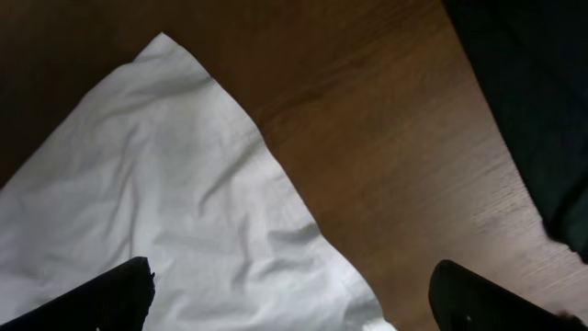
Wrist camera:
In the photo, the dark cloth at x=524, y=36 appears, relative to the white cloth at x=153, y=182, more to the right.
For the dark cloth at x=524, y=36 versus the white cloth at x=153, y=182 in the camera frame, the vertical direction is up.
